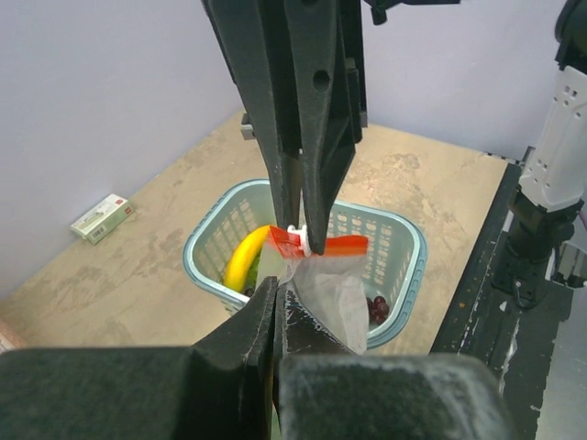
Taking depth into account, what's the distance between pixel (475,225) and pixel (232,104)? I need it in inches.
Approximately 27.7 inches.
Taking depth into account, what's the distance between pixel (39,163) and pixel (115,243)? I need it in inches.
Approximately 7.8 inches.
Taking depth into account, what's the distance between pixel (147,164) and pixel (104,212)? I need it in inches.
Approximately 6.2 inches.
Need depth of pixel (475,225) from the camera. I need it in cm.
Approximately 66.8 centimeters.
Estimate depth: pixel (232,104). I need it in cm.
Approximately 100.3 centimeters.
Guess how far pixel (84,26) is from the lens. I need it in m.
Approximately 0.630 meters.
